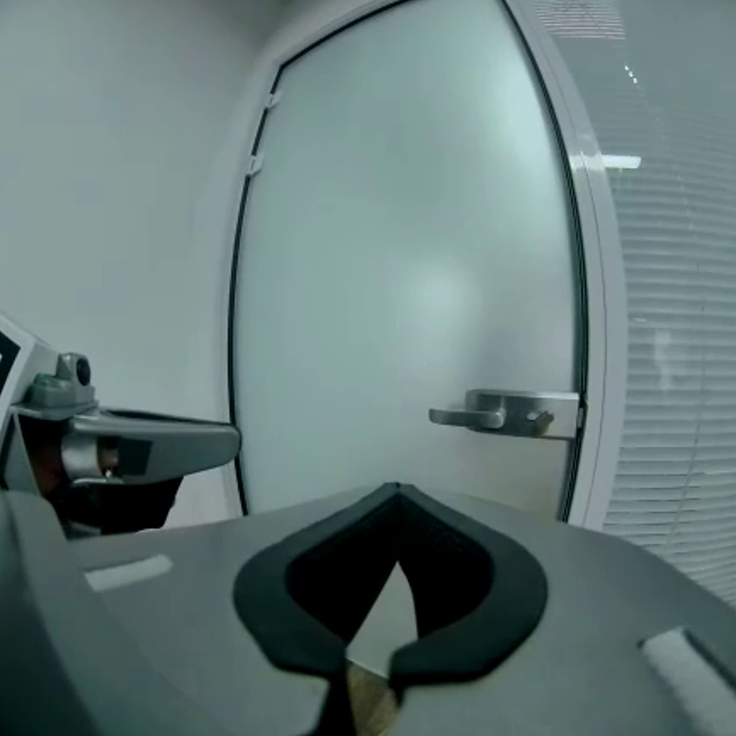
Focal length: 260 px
> How wide is the handle at [512, 413], for grasping purposes? I need it in centimeters. Answer in a sentence.
The real-world width of the handle at [512, 413] is close to 6.2 cm.
